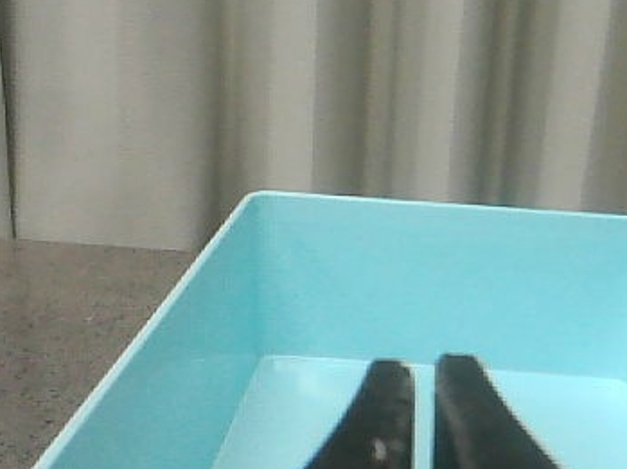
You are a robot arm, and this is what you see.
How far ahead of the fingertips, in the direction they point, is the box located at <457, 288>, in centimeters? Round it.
36 centimeters.
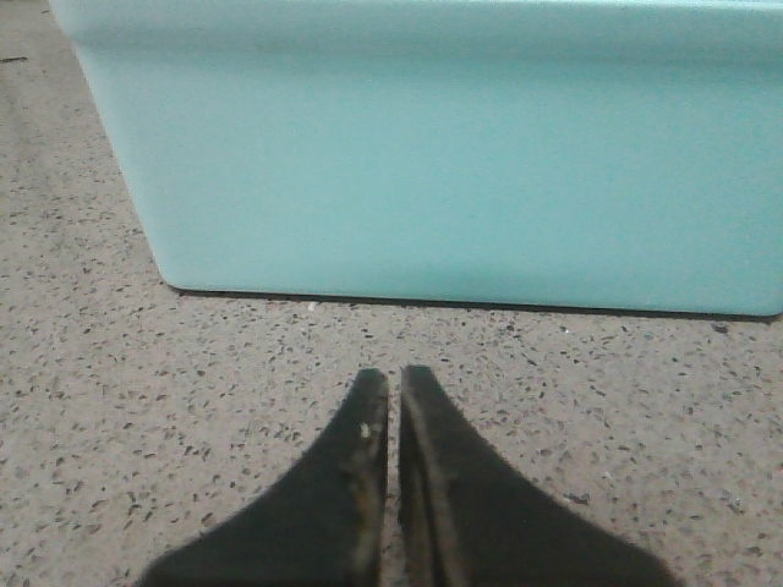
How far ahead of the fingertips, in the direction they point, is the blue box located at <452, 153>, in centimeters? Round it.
7 centimeters.
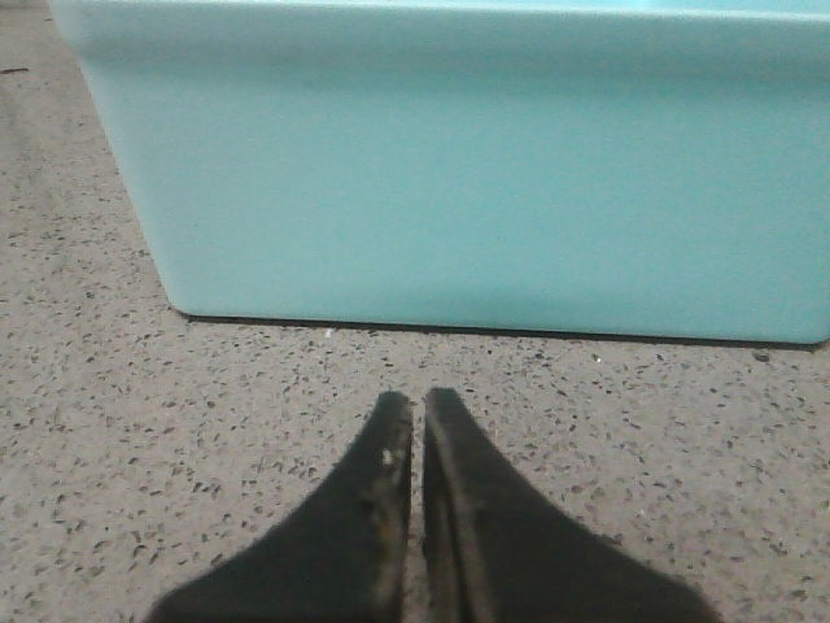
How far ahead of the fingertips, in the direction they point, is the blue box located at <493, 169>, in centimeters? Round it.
7 centimeters.
